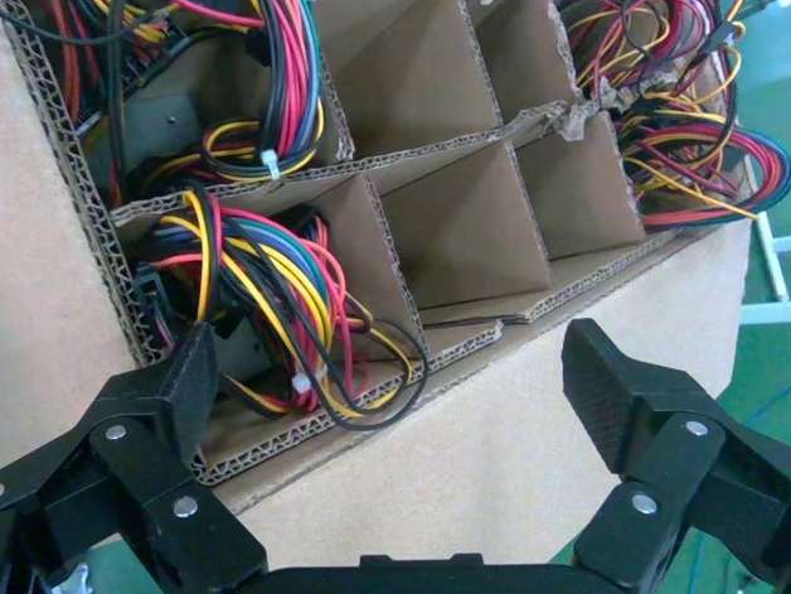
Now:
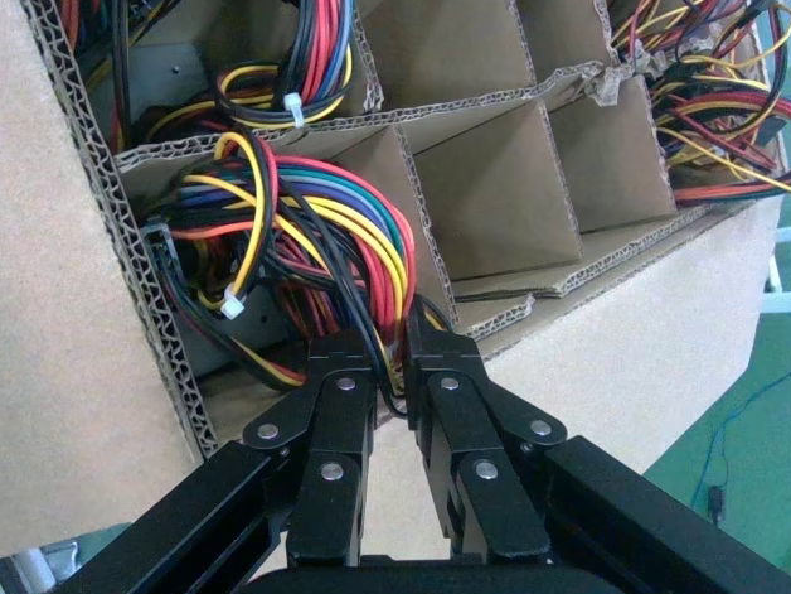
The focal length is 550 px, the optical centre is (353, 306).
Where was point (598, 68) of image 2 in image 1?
[563, 107]
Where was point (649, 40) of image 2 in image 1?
[615, 77]
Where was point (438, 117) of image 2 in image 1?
[408, 162]
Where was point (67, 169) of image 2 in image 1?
[69, 231]
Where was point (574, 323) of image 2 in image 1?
[541, 348]
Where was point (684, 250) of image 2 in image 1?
[651, 274]
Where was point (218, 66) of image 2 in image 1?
[211, 115]
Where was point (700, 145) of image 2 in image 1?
[665, 174]
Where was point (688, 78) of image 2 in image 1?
[651, 112]
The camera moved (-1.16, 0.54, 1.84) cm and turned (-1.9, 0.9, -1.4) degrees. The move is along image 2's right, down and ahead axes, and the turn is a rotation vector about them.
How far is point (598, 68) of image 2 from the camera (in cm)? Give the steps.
Match in image 1: (563, 107)
Lens distortion: small
Without the rotation = (563, 107) rotated by (1.9, -0.9, 1.4) degrees = (561, 93)
Parallax in x = 561 - 598 = -37 px
Pixels from centre = 561 - 353 = 208 px
Depth = (focal length · move right - pixels from centre · move ahead) / parallax = (550 · (-1.16) - 208 · 1.84) / (-37) = (-638 - 382.72) / (-37) = -1020.72 / (-37) = 27.6 cm
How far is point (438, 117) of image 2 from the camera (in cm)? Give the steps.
Match in image 1: (408, 162)
Lens distortion: small
Without the rotation = (408, 162) rotated by (1.9, -0.9, 1.4) degrees = (404, 144)
Parallax in x = 404 - 438 = -34 px
Pixels from centre = 404 - 353 = 51 px
Depth = (focal length · move right - pixels from centre · move ahead) / parallax = (550 · (-1.16) - 51 · 1.84) / (-34) = (-638 - 93.84) / (-34) = -731.84 / (-34) = 21.5 cm
